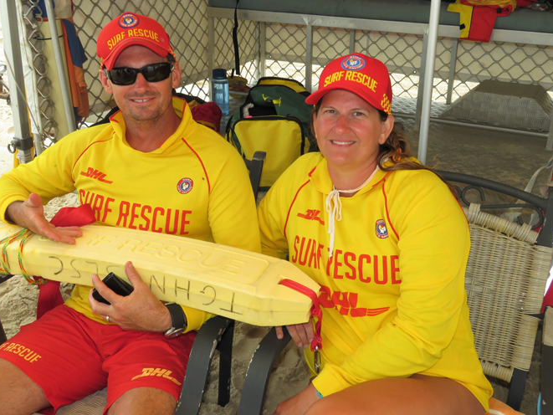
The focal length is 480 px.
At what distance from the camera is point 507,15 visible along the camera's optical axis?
3.03m

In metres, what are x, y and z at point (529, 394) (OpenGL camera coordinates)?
(0.82, -0.61, -1.55)

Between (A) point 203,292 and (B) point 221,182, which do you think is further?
(B) point 221,182

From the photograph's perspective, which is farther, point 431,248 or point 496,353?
point 496,353

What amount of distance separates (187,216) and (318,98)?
0.44 m

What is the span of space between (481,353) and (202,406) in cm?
83

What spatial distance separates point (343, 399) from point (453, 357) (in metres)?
0.28

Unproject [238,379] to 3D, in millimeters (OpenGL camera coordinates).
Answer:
(-127, -581, -1622)

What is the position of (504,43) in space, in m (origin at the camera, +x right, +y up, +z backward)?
(1.82, 1.30, -3.80)

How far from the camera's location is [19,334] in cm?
117

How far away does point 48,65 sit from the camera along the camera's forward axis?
210 centimetres

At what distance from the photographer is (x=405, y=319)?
982mm

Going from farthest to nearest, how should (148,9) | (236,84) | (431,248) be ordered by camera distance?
(236,84) > (148,9) > (431,248)

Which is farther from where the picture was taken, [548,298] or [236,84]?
[236,84]

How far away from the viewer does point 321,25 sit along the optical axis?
3430mm

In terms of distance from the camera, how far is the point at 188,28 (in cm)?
353

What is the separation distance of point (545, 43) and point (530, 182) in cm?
207

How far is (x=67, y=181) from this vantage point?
53.5 inches

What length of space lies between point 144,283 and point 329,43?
3.77 meters

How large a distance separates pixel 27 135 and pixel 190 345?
1309 mm

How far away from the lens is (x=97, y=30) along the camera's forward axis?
2.68 metres

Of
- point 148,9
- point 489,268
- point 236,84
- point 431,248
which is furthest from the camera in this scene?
point 236,84

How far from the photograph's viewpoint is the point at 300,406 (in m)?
1.02
